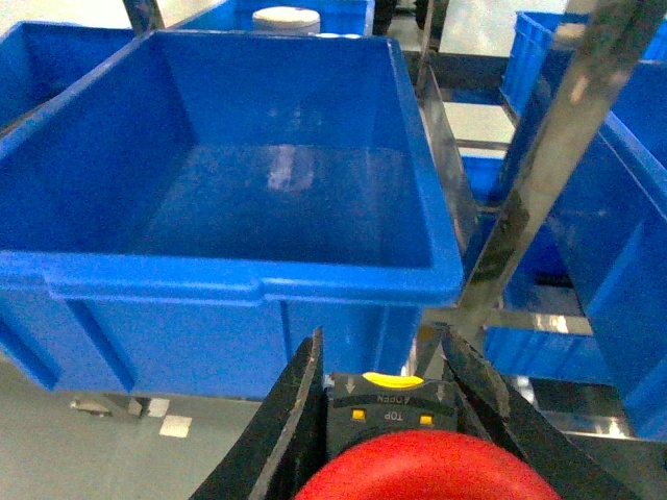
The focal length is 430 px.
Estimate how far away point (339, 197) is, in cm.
60.0
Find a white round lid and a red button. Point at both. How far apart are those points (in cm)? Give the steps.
White round lid: pixel (287, 17), depth ≈ 89.4 cm
Red button: pixel (433, 470), depth ≈ 5.7 cm
Difference in the image plane ≈ 56.0 cm
Depth difference = 89.4 − 5.7 = 83.7 cm
Distance = √(difference in the image plane² + depth difference²) = √(56.0² + 83.7²) = 100.7 cm
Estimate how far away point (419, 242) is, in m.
0.29
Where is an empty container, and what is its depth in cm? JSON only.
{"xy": [241, 282], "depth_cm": 23.5}
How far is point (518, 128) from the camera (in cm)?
33.3
